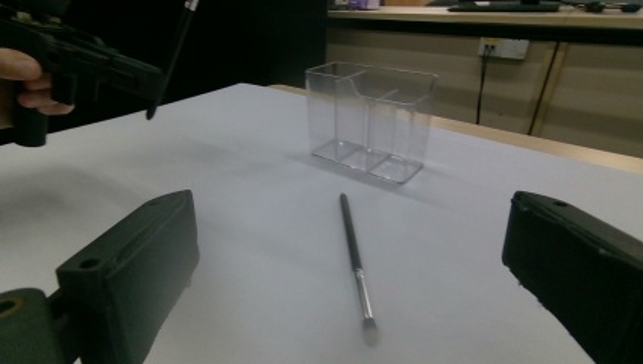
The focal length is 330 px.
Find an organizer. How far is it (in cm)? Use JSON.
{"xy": [369, 100], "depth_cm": 31.7}
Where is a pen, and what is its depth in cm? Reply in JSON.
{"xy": [369, 326], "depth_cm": 19.8}
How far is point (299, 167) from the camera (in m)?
0.38
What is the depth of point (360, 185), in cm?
33.8
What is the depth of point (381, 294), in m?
0.22
